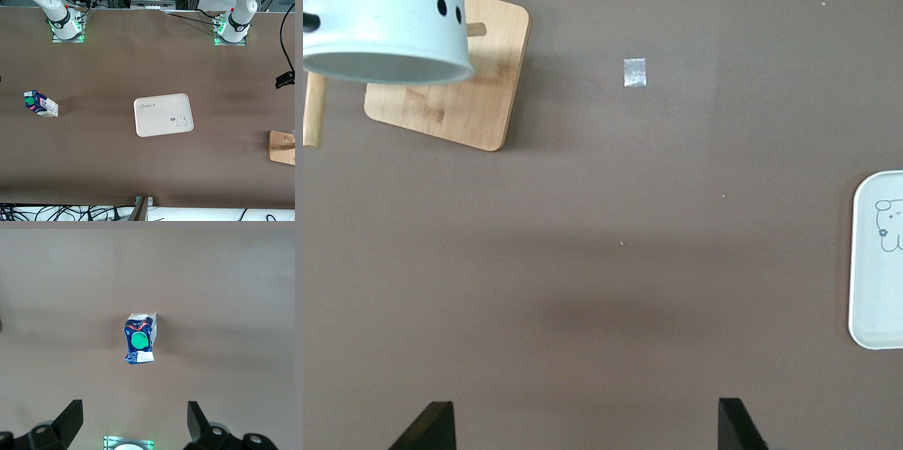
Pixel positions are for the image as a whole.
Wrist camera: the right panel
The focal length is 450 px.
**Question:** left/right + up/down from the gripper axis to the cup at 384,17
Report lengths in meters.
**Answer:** left by 0.106 m, then up by 0.168 m

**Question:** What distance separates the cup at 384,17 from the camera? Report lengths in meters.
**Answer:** 0.220 m

